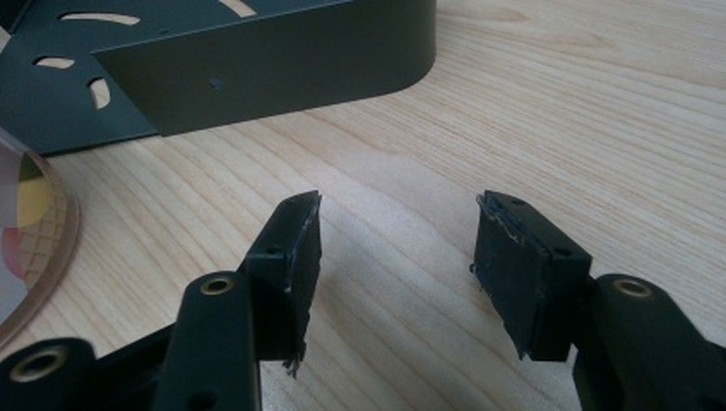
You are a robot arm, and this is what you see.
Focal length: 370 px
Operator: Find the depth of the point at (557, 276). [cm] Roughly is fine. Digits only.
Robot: 6
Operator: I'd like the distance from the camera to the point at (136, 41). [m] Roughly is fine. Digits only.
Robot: 0.12
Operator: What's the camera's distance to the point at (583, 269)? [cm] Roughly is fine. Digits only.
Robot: 6
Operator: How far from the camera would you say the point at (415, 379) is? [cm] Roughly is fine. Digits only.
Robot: 9
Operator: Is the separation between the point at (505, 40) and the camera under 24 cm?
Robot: Yes.
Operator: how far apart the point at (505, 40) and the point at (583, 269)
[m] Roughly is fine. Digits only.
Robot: 0.13
